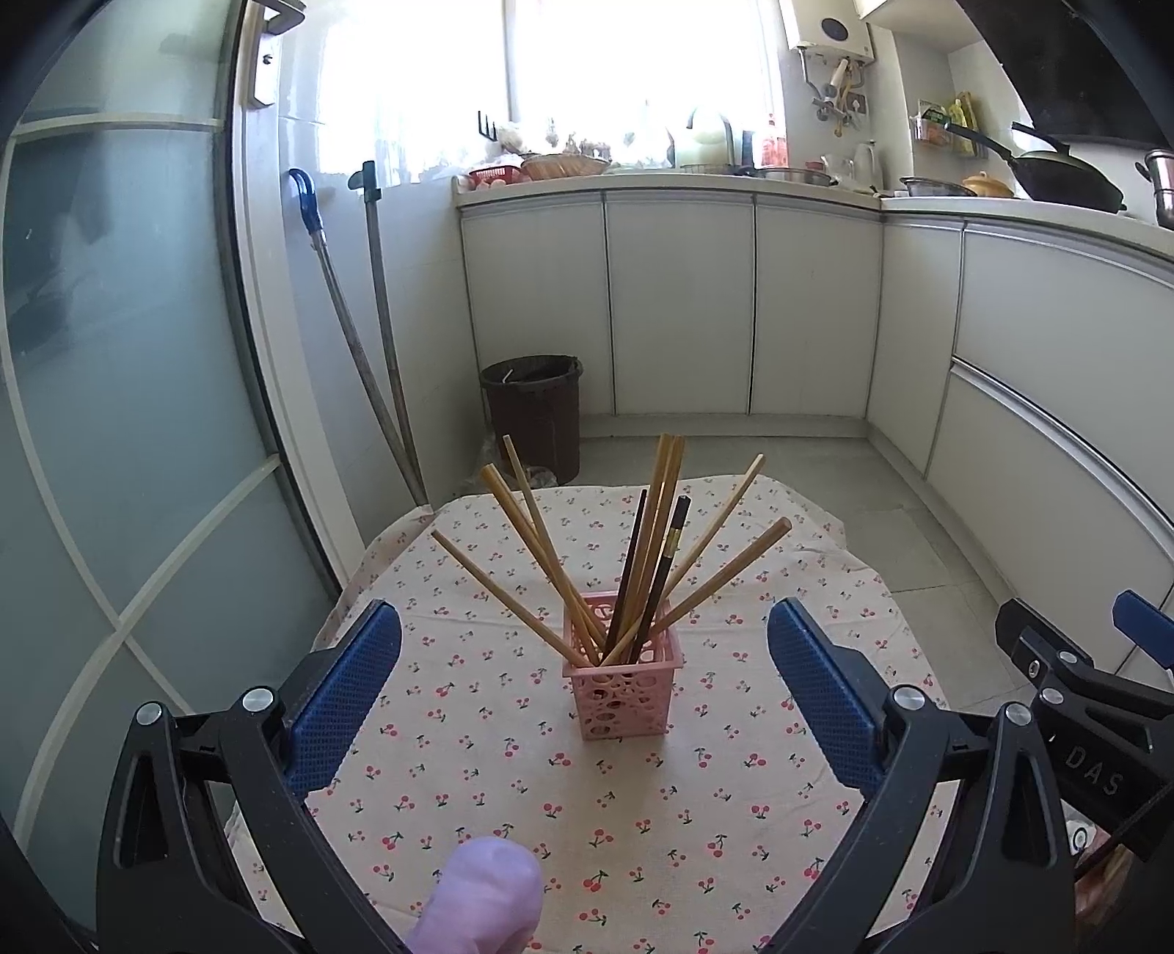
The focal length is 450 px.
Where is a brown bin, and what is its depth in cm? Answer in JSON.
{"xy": [535, 418], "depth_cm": 105.7}
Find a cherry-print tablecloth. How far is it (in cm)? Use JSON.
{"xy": [513, 807], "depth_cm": 26.7}
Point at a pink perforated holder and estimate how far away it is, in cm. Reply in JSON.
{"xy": [624, 678], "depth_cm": 27.3}
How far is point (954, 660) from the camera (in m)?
0.559
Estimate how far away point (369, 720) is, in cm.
32.9
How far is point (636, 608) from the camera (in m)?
0.305
